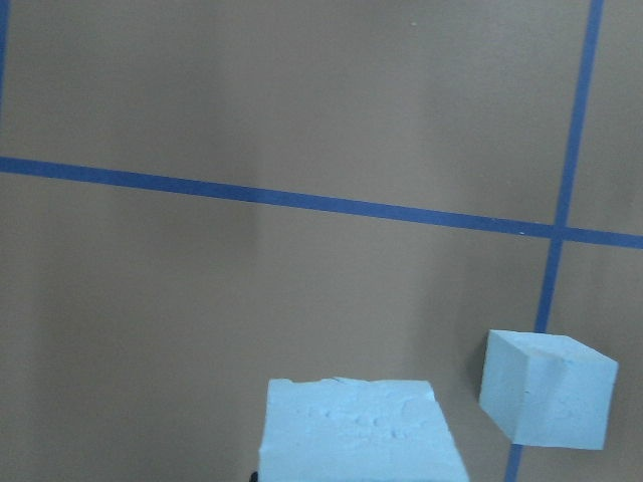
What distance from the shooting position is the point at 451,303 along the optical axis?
34.5cm

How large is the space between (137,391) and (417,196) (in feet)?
0.796

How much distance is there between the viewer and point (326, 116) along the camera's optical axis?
0.321 metres

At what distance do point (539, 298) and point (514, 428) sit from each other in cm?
10.4

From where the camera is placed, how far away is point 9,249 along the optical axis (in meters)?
0.312

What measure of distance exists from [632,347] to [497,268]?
130 millimetres

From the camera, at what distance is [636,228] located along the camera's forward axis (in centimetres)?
35.1

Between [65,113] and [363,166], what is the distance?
0.201 m

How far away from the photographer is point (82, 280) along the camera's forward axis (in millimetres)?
319

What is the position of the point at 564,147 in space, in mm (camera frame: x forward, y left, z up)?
(339, -176, 70)

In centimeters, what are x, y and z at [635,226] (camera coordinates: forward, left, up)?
(35.0, -23.7, 1.3)

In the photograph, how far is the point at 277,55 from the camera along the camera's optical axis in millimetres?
314

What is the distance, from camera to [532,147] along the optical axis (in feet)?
1.104

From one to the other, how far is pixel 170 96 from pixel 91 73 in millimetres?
52

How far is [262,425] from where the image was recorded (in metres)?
0.347

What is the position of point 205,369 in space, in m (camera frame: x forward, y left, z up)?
(0.333, 0.083, -0.090)

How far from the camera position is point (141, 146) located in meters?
0.313

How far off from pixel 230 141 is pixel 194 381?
0.171 meters

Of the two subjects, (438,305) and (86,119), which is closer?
(86,119)

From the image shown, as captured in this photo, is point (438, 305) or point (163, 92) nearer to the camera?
point (163, 92)

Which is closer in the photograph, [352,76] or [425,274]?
[352,76]
